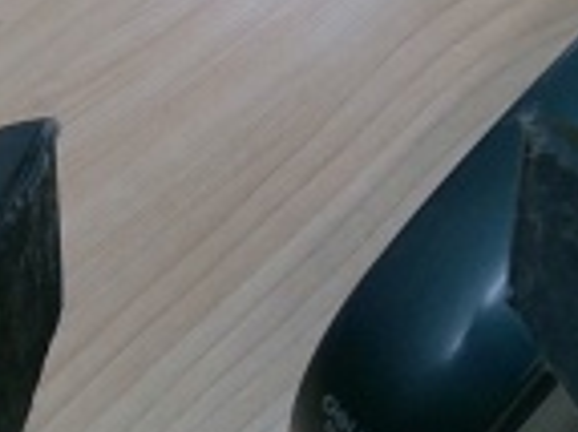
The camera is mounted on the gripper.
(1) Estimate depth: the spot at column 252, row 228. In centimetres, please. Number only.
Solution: 27.2
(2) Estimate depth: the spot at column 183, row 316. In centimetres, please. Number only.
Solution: 26.1
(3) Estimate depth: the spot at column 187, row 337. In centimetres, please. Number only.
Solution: 25.8
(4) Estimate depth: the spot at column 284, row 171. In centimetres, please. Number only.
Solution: 27.9
